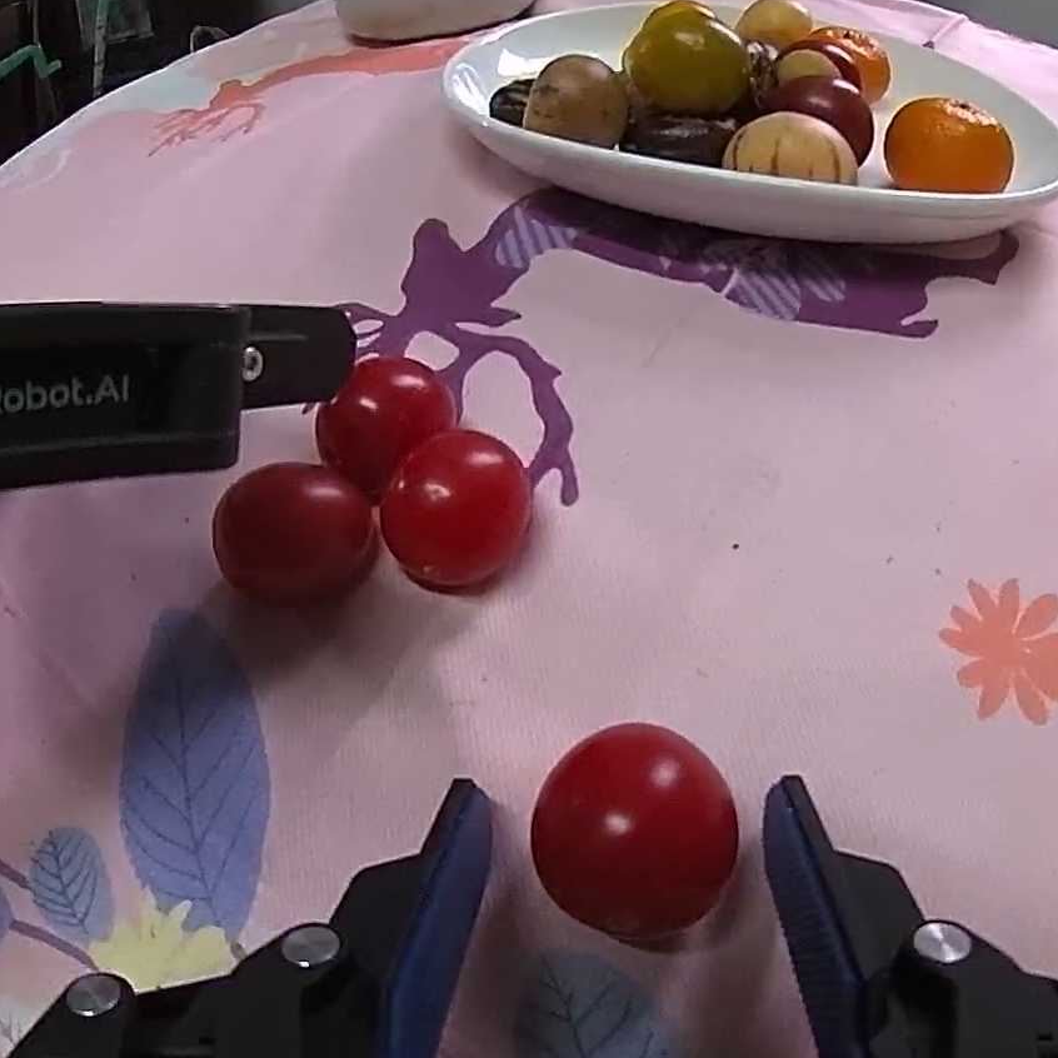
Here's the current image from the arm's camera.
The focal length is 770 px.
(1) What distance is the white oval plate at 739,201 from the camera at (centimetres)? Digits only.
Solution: 18.9
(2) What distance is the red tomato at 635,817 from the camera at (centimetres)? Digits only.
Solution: 10.1
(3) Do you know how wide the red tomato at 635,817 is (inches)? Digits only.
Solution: 1.2
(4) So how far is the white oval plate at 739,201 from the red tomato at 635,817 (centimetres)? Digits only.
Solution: 16.7
